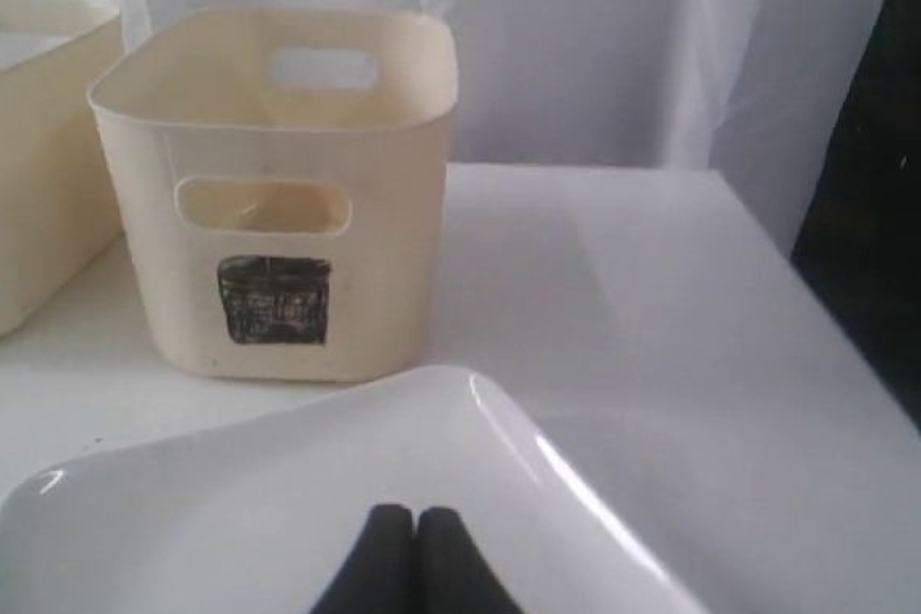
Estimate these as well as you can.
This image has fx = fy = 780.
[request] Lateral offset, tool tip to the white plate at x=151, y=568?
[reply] 0.101 meters left
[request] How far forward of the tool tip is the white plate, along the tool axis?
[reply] 0.166 meters
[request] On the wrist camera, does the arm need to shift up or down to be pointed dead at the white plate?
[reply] down
